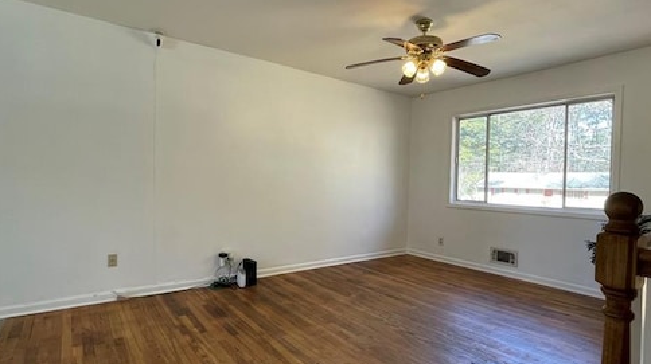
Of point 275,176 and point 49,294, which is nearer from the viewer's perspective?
point 49,294

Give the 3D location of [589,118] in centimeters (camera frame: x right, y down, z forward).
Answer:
(284, -68, 395)

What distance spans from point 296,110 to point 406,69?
73.1 inches

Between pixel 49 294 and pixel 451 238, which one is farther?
pixel 451 238

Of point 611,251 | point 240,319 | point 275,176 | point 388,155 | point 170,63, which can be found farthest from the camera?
point 388,155

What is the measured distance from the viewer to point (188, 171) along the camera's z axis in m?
3.88

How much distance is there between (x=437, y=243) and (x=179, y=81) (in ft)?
13.0

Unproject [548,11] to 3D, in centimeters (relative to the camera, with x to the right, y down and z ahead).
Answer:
(170, -130, 284)

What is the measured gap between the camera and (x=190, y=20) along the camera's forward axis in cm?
330

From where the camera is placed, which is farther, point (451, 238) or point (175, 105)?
point (451, 238)

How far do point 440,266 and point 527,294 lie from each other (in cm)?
131

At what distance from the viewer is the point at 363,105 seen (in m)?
5.34

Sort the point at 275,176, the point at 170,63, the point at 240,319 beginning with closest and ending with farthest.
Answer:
the point at 240,319, the point at 170,63, the point at 275,176

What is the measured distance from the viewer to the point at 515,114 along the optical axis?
183 inches

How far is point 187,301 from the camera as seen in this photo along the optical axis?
3483 mm

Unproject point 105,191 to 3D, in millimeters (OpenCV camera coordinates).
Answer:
(-1989, 88, 3449)

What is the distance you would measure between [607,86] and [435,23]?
2.08m

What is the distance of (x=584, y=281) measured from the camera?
3.84 m

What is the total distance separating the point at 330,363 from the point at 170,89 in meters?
2.94

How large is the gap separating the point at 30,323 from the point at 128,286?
2.48ft

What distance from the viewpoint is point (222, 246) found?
4.11 meters

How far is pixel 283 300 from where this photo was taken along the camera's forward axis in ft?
11.7

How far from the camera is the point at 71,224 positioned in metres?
3.31
